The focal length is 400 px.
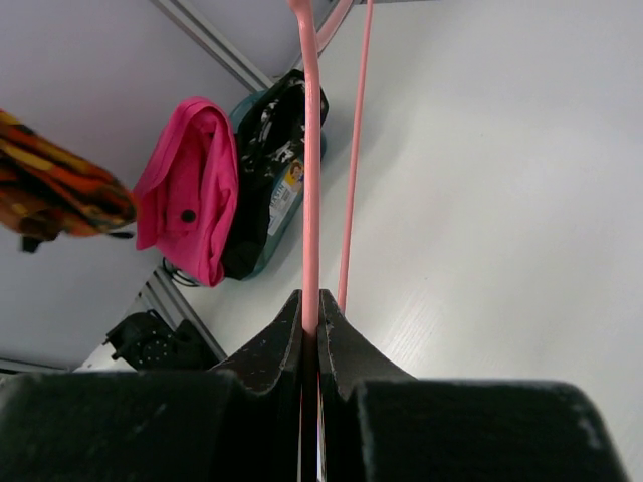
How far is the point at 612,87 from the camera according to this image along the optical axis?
0.439 m

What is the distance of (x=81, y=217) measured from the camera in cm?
45.1

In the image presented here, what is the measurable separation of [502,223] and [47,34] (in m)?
0.722

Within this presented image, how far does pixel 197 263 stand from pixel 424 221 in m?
0.315

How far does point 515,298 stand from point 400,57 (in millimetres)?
470

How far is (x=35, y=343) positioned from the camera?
79.1 cm

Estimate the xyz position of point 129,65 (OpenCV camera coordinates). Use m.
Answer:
(-0.339, -0.315, 0.687)

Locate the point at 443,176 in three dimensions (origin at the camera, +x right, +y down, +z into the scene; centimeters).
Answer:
(16.4, -9.1, 52.6)

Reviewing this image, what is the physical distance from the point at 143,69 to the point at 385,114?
1.447 feet

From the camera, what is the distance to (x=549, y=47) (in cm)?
50.9

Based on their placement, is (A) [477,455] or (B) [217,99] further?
(B) [217,99]

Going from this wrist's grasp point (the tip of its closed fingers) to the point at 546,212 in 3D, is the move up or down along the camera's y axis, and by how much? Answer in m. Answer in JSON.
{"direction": "up", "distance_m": 0.055}

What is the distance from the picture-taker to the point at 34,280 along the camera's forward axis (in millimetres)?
744

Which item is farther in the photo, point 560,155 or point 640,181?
point 560,155

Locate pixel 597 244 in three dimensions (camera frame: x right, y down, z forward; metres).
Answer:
(0.273, 0.000, 0.385)

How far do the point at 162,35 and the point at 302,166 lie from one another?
14.01 inches

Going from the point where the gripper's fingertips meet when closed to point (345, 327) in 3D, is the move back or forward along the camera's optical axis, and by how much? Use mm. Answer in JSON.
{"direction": "back", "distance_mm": 45}

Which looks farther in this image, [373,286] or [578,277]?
[373,286]

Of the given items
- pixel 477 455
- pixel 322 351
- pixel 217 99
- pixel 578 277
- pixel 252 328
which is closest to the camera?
pixel 477 455

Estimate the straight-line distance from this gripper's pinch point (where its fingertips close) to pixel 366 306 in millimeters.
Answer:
378

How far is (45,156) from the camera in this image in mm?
418

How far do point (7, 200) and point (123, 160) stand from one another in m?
0.361

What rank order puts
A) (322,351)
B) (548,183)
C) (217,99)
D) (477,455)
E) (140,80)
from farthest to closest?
(217,99) → (140,80) → (548,183) → (322,351) → (477,455)

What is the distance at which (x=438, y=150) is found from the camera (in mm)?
549

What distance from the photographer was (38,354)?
31.65 inches

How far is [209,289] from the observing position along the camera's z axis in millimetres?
737

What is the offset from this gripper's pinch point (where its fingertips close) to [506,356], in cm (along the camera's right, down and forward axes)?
(19.1, 9.3, 24.5)
